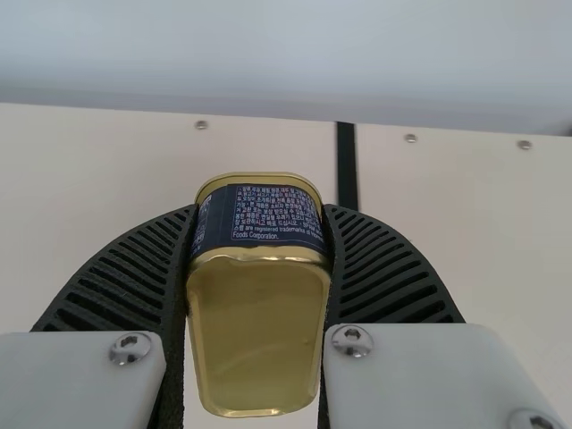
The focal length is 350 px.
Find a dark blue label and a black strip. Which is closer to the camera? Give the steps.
Dark blue label: pixel (239, 214), depth ~ 10.6 cm
Black strip: pixel (344, 130), depth ~ 43.2 cm
Depths: 10.6 < 43.2
Answer: dark blue label
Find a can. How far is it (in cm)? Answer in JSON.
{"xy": [259, 281], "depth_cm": 9.7}
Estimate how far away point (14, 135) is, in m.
0.426
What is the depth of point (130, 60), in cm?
43.4
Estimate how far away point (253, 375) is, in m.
0.114
